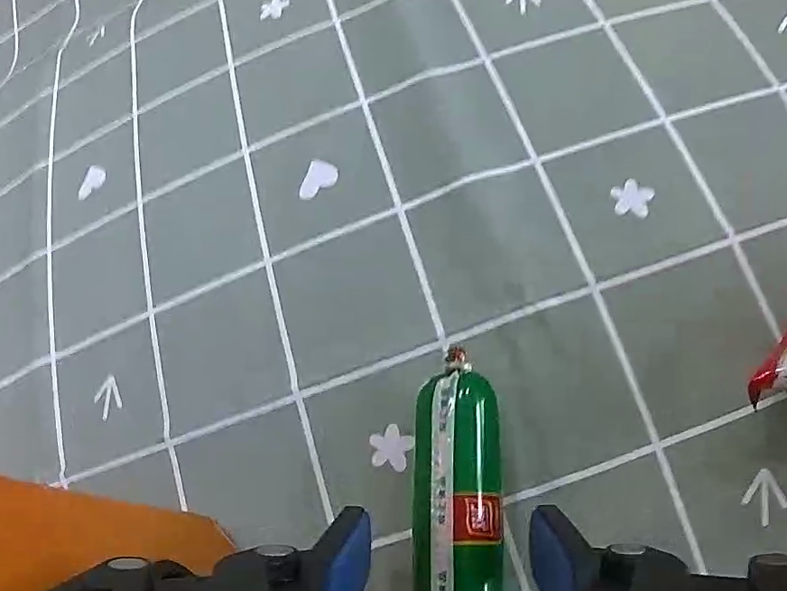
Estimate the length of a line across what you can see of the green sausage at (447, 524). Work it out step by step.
Physical size: about 2.2 cm
Endpoints: (412, 525), (502, 523)
Size in pixels = sqrt((502 - 412)^2 + (525 - 523)^2) = 90 px
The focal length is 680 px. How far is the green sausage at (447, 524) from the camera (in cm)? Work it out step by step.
Distance from the camera = focal length * physical size / size in pixels = 680 * 2.2 / 90 = 16.6 cm
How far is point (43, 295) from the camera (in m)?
0.23
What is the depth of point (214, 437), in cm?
20.1
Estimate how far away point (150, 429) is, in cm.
20.7
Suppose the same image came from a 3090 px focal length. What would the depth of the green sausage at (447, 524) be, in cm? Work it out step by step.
Distance from the camera = focal length * physical size / size in pixels = 3090 * 2.2 / 90 = 75.5 cm
